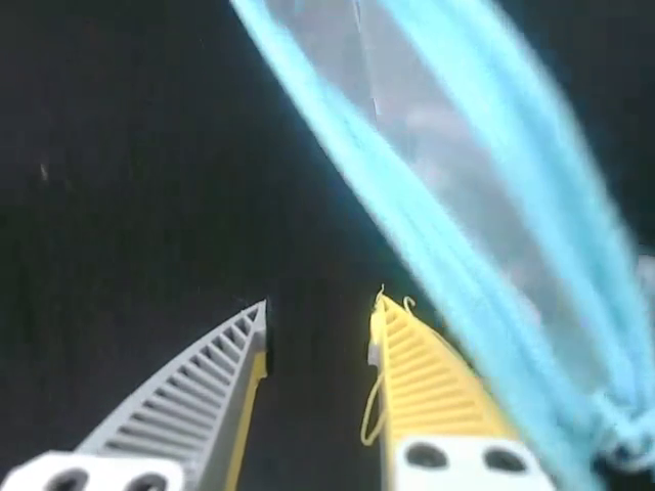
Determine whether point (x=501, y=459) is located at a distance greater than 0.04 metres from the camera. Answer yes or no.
yes
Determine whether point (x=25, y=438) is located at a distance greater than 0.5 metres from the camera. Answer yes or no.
no
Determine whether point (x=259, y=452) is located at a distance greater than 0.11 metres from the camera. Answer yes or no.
yes
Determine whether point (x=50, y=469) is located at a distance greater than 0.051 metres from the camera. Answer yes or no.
yes
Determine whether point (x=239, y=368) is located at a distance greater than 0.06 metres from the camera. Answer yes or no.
yes
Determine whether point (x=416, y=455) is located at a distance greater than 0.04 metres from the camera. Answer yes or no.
yes
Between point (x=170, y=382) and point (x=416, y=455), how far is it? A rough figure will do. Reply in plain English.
A straight line from point (x=416, y=455) to point (x=170, y=382) would be 0.05 metres long.
